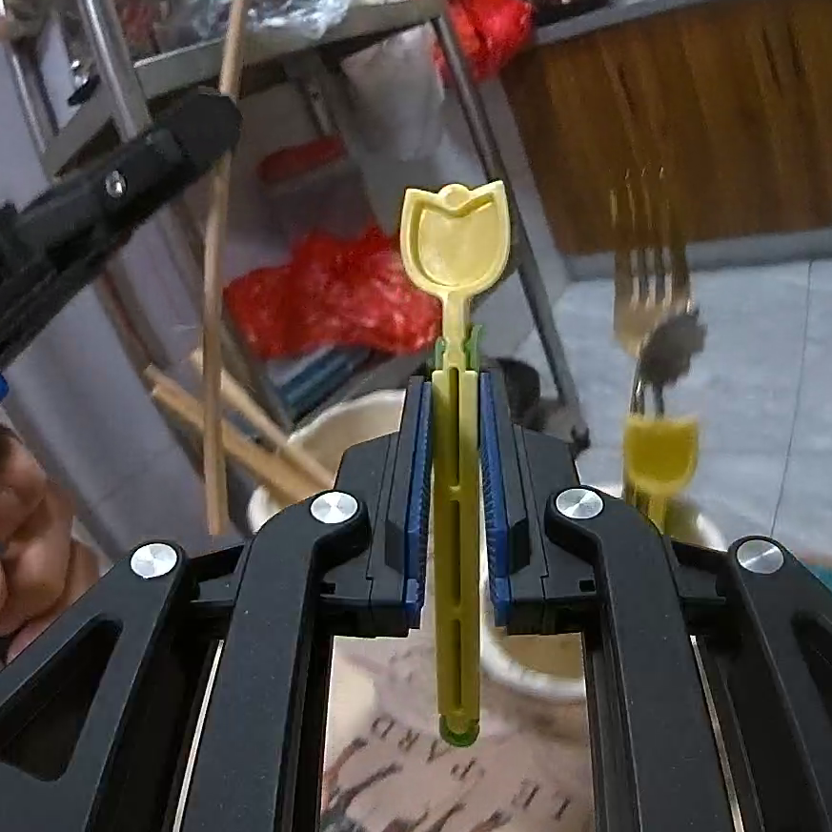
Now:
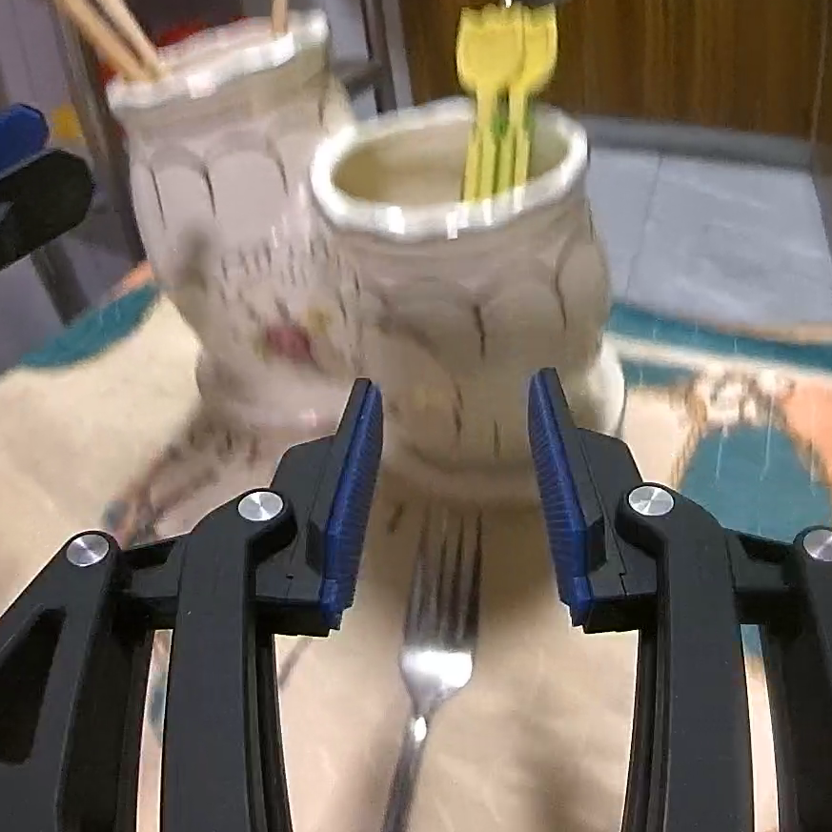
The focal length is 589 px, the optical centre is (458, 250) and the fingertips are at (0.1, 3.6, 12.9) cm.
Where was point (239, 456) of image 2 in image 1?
[418, 746]
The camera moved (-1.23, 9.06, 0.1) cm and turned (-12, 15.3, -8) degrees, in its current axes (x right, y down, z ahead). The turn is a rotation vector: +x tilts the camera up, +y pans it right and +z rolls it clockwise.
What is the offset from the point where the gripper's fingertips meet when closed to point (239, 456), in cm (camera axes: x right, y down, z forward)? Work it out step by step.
Same point in image 1: (418, 746)
Lens distortion: too large to triangulate
Estimated depth ≈ 22.5 cm
Right of the camera ≈ -9.2 cm
Down from the camera ≈ 8.7 cm
From the fingertips = (right, down, depth) − fingertips = (-9.2, 8.7, 22.5) − (0.1, 3.6, 12.9) = (-9.3, 5.1, 9.6) cm
Would closing now pinch that exact spot? no
